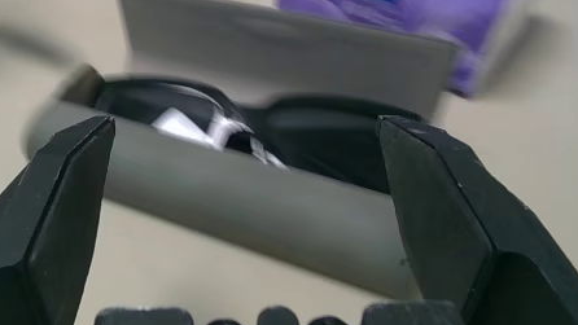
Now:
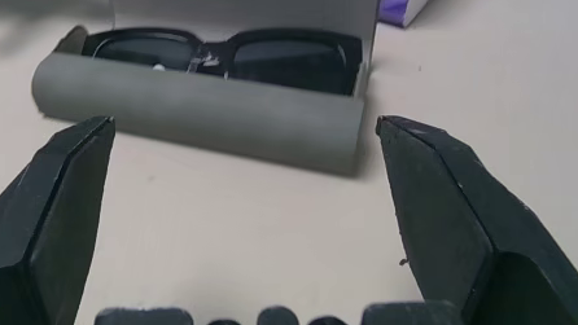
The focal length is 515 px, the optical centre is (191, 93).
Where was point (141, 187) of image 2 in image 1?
[144, 286]
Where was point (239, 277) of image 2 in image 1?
out of view
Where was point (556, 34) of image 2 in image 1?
out of view
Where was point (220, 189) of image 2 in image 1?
[241, 301]
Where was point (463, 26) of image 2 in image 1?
[538, 101]
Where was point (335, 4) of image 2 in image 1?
[394, 71]
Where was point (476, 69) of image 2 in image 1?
[557, 160]
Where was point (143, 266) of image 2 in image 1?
out of view
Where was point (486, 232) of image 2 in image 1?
on the gripper
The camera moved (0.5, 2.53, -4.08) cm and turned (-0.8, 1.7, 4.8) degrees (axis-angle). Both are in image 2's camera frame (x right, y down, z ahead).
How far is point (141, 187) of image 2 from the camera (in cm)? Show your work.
Same point in image 1: (144, 286)
Lens distortion: small
Without the rotation = (144, 286) rotated by (0.8, -1.7, -4.8) degrees = (145, 282)
Parallax in y = 282 - 187 = 95 px
Pixels from centre = 282 - 93 = 189 px
Depth = (focal length × move down - pixels from centre × move ahead) / parallax = (515 × 2.53 - 189 × (-4.08)) / 95 = (1302.95 - (-771.12)) / 95 = 2074.07 / 95 = 21.8 cm
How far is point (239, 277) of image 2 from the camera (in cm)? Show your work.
Same point in image 1: out of view, so can't triangulate
Depth ≈ 17.8 cm
